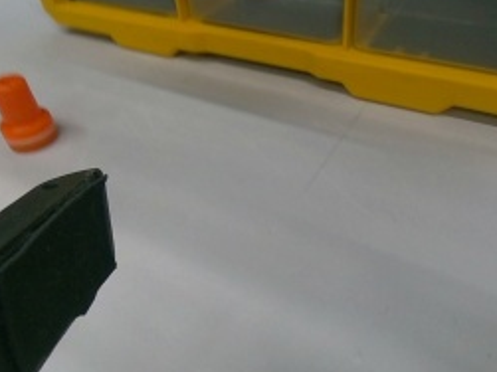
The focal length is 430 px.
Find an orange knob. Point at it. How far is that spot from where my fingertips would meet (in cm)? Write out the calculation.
Where the fingertips would meet: at (320, 196), depth ≈ 11.2 cm
Orange knob: at (28, 127), depth ≈ 22.6 cm
Ahead = object depth - fingertip depth = 22.6 - 11.2 = 11.4 cm
Right of the fingertips ≈ -14.4 cm
Down from the fingertips ≈ -3.0 cm
Total distance = √(ahead² + right² + down²) = √(11.4² + (-14.4)² + (-3.0)²) = 18.6 cm
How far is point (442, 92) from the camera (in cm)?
23.0
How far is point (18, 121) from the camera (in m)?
0.22
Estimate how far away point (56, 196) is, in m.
0.07
